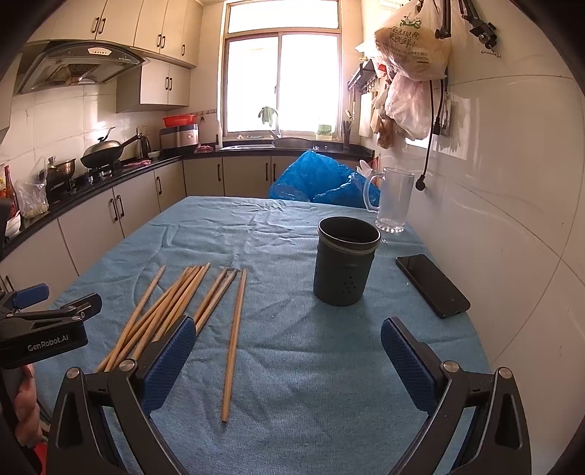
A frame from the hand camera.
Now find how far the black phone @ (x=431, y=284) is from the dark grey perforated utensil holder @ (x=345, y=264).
18.7 cm

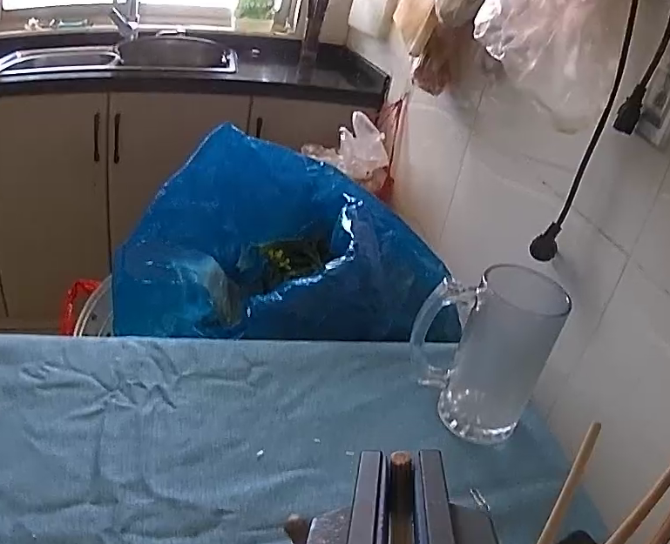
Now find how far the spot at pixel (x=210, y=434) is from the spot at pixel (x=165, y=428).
3.8 cm

